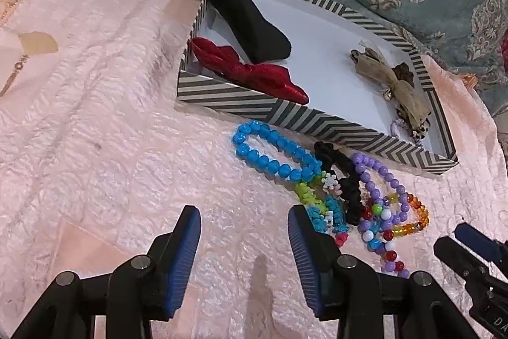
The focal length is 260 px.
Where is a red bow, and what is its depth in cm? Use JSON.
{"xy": [267, 79], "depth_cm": 21.4}
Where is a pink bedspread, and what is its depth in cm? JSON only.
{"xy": [90, 142], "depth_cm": 15.6}
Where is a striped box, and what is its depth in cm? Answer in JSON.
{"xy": [194, 88], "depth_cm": 19.5}
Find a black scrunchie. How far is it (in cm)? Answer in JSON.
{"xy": [326, 153], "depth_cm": 21.4}
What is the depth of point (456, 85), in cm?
35.0
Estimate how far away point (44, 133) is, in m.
0.16
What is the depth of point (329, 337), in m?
0.14
